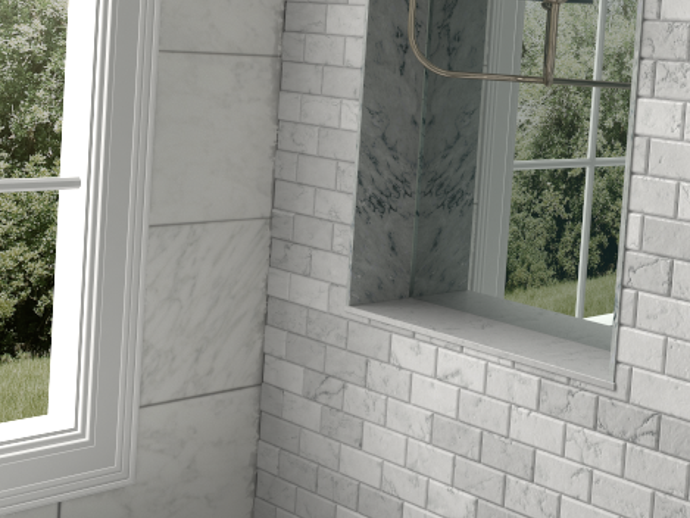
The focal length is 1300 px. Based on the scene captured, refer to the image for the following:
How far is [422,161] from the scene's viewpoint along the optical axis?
9.43 ft

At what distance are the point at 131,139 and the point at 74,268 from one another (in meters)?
0.29

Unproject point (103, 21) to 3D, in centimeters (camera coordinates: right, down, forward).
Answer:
(-48, -47, 261)

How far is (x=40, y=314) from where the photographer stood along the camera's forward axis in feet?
27.9

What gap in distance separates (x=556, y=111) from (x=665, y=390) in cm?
64

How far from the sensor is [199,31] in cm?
277

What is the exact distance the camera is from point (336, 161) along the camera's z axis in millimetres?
2814

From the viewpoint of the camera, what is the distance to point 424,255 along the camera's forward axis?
289cm

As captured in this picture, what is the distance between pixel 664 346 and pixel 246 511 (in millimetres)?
1237

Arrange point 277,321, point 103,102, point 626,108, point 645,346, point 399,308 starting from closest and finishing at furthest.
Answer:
point 645,346 → point 626,108 → point 103,102 → point 399,308 → point 277,321

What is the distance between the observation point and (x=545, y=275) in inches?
104

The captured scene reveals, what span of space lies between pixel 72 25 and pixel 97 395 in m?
0.76

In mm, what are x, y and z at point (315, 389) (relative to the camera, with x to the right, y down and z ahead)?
(-62, 281, 2916)

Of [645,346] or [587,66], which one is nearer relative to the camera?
[645,346]

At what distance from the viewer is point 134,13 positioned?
8.70 ft

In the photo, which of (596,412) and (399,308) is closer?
(596,412)

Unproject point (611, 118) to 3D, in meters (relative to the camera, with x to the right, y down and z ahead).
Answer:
(0.51, -0.27, 2.48)

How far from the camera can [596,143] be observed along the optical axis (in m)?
2.51

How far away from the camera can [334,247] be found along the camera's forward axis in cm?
284

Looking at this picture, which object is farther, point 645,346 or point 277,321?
point 277,321

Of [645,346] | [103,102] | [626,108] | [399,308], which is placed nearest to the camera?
[645,346]

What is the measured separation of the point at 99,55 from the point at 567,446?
3.89 feet

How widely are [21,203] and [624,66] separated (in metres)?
6.35
